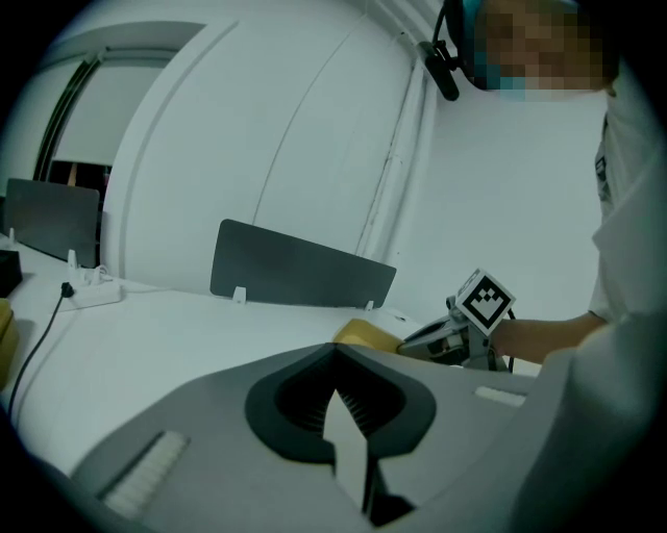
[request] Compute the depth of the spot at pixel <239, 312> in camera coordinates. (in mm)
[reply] About 415 millimeters
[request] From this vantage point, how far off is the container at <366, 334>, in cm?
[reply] About 27.7 centimeters
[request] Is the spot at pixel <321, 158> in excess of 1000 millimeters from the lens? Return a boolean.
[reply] False
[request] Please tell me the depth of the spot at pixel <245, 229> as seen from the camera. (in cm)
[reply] About 41.2 centimeters
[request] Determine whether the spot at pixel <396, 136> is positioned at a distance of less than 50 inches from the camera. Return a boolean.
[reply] True
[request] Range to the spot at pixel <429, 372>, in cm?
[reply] About 5.7 centimeters
